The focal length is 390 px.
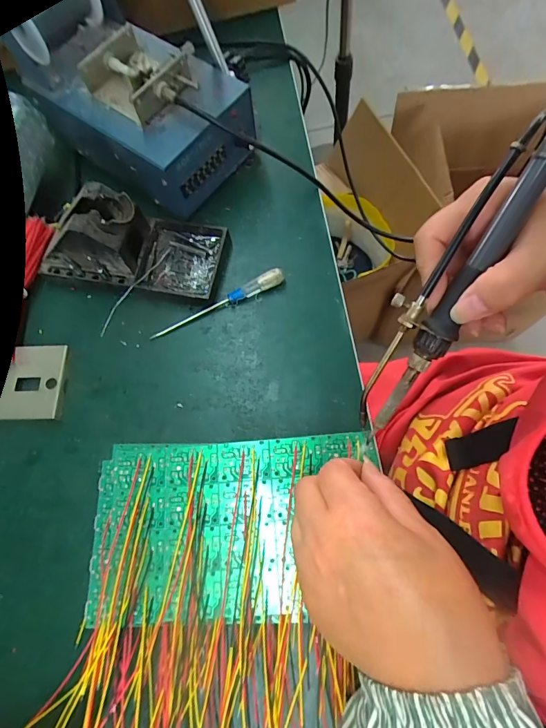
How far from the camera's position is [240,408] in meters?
0.314

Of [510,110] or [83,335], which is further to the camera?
[510,110]

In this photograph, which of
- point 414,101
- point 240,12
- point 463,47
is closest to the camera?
point 240,12

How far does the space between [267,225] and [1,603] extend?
0.373 m

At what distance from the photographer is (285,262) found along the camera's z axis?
1.175ft

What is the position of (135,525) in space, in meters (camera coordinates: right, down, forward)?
(-0.088, 0.103, 0.248)

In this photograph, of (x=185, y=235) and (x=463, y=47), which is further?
(x=463, y=47)

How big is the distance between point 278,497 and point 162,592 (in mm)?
90

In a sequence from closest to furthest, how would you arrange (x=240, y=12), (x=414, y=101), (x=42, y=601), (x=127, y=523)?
1. (x=127, y=523)
2. (x=42, y=601)
3. (x=240, y=12)
4. (x=414, y=101)

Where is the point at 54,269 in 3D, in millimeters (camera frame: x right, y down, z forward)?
(-195, -85, 348)

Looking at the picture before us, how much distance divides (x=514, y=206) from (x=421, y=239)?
45 mm

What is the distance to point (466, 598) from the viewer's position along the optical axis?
164 mm

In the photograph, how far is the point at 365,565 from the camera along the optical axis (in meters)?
0.168

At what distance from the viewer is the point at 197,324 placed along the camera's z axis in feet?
1.110

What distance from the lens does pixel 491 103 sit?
0.926 metres

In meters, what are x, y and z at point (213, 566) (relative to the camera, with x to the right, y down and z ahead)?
(-0.036, 0.125, 0.239)

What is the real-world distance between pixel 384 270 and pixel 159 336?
495mm

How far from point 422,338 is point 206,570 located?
0.620 feet

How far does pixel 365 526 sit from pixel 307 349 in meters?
0.176

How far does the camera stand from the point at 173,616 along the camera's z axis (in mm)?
232

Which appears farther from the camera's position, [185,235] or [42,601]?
[185,235]

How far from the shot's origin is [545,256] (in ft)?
0.627

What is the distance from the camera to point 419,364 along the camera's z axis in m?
0.224
